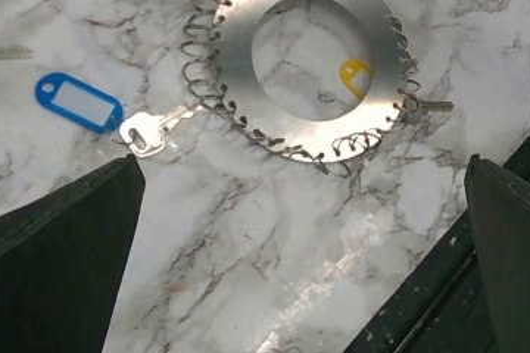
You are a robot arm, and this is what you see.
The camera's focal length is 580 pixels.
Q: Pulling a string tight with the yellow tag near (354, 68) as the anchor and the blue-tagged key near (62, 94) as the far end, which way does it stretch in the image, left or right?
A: Left
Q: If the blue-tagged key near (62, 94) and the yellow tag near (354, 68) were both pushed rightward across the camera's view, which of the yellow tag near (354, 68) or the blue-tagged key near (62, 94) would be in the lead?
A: The yellow tag
